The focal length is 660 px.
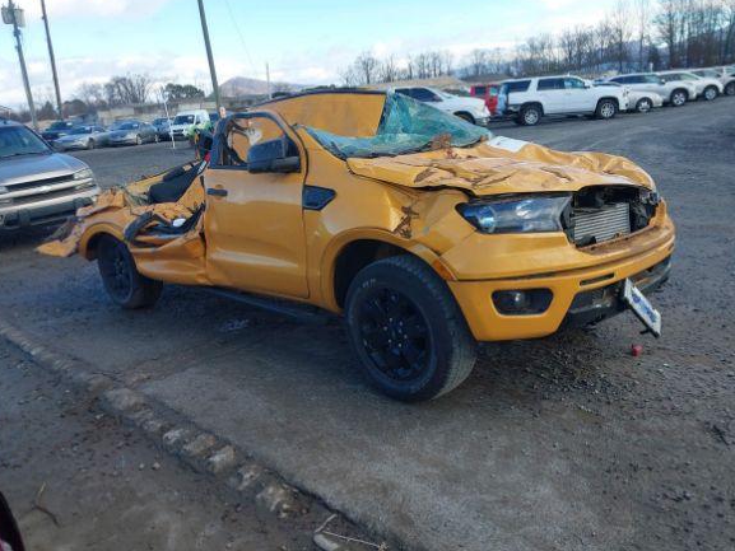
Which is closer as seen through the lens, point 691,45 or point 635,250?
point 635,250

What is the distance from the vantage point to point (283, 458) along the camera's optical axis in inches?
127

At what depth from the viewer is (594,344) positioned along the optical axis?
4.19 metres

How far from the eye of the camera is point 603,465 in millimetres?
2924

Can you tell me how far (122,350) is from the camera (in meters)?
4.93

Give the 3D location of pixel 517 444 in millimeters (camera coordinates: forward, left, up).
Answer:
(3163, -723, -815)

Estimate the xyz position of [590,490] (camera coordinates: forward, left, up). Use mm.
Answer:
(2764, -938, -905)

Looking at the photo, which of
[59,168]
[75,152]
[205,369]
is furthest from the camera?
[75,152]

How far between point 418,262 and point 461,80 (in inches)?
3016

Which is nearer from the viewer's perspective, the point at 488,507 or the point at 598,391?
the point at 488,507

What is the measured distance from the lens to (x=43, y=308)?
6271 mm

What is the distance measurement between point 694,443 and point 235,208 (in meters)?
3.07

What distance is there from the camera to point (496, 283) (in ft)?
10.2

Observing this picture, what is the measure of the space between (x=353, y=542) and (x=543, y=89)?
2446 cm

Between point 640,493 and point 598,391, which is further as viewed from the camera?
point 598,391

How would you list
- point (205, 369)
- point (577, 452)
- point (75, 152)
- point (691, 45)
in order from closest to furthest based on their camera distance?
1. point (577, 452)
2. point (205, 369)
3. point (75, 152)
4. point (691, 45)

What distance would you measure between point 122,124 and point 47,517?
133 ft

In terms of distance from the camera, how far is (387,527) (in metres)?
2.65

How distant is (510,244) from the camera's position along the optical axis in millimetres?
3126

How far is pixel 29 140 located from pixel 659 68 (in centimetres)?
7112

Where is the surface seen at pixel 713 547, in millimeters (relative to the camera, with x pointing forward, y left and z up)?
(2381, -1258, -990)

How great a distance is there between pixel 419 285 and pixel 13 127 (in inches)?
360

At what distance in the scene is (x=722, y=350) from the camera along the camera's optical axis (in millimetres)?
3969
